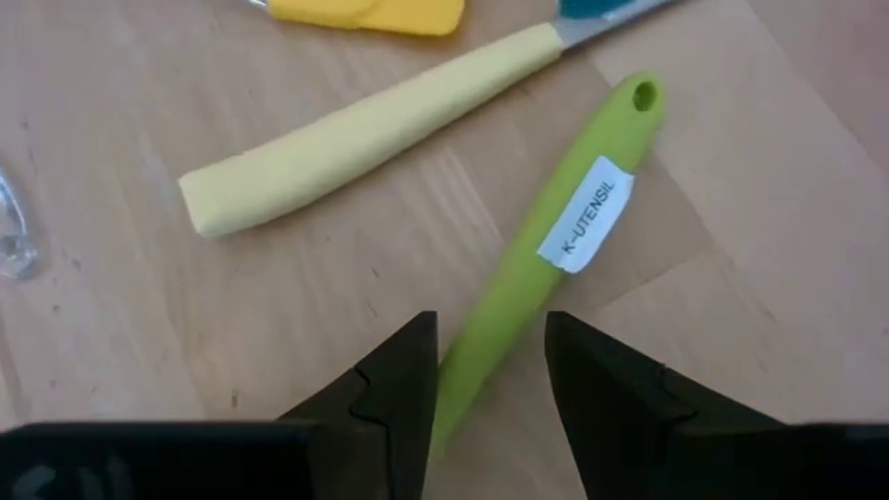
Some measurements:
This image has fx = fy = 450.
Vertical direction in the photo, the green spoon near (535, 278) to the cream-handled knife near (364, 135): up.
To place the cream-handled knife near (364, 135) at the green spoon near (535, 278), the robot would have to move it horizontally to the right in the image.
